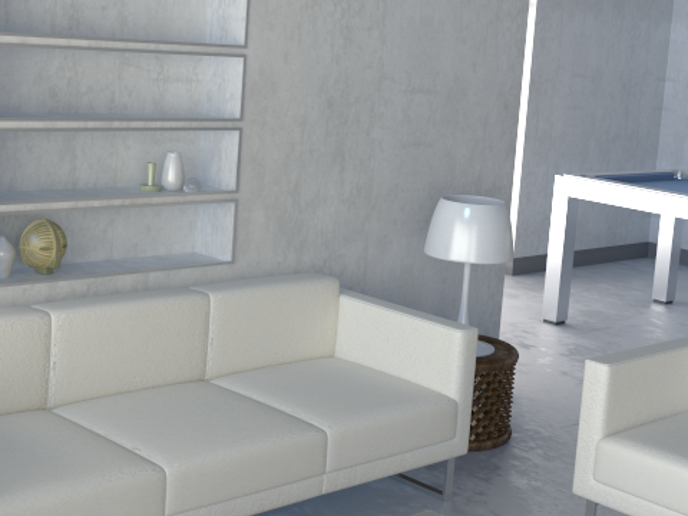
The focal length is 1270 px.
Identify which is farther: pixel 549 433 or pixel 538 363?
pixel 538 363

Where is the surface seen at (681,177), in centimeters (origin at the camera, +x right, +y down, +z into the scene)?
(202, -48, 747)

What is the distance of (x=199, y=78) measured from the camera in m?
4.56

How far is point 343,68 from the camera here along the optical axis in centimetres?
471

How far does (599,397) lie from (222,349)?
1.26 meters

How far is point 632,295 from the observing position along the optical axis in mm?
7815

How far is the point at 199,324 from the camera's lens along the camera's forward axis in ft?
13.8

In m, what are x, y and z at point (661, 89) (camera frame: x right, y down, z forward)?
(2.29, -1.22, 8.99)

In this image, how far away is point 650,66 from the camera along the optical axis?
8832 millimetres

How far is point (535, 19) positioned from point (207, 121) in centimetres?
406

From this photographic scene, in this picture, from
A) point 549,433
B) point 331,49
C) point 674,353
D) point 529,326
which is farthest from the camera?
point 529,326

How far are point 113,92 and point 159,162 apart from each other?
31 cm

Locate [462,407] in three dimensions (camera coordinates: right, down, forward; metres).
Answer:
(0.39, 0.50, 4.24)

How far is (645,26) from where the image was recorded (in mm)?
8711

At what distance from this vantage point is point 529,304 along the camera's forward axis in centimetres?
738

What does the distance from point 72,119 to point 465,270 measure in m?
1.63

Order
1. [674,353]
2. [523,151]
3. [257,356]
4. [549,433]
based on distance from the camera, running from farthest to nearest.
[523,151] > [549,433] > [257,356] > [674,353]

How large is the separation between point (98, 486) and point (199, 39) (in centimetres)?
182

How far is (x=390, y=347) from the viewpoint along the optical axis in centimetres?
442

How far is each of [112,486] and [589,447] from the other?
1466 millimetres

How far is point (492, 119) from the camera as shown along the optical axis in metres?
5.33

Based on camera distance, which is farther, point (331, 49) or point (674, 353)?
point (331, 49)

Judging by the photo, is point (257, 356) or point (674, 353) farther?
point (257, 356)
